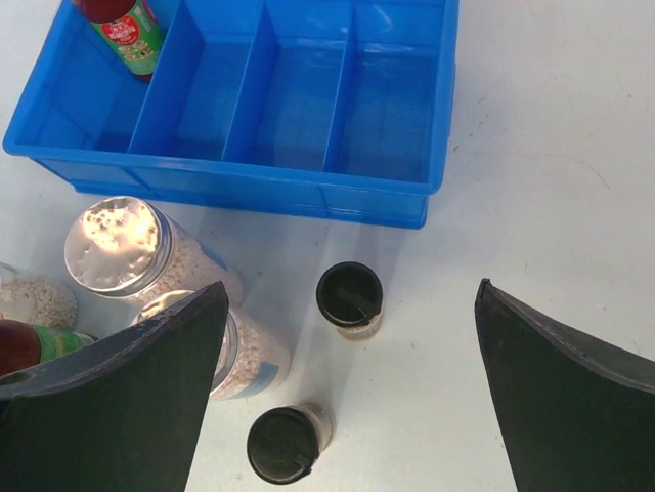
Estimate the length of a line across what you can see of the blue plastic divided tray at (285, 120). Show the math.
Actual span ≈ 34.9 cm
Edges: (33, 70), (450, 116)
Span in pixels = √((450 - 33)² + (116 - 70)²) = 420 px
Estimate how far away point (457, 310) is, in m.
0.367
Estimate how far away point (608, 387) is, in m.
0.073
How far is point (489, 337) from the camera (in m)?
0.133
